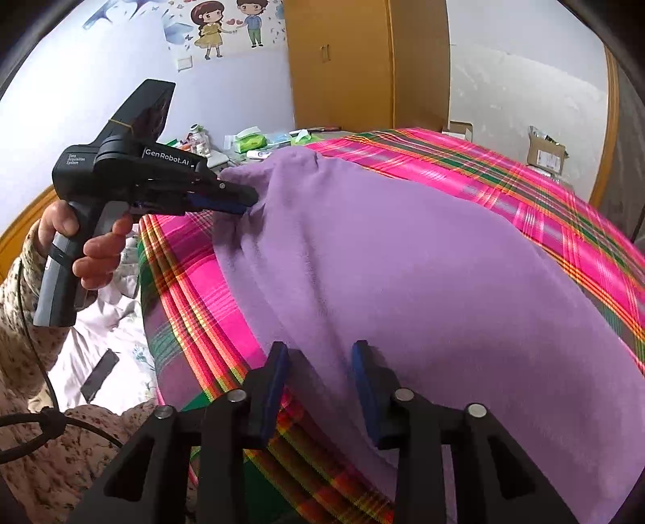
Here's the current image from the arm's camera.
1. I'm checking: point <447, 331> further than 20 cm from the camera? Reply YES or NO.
NO
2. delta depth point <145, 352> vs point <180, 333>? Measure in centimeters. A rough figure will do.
30 cm
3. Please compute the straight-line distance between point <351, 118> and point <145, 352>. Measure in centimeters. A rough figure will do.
130 cm
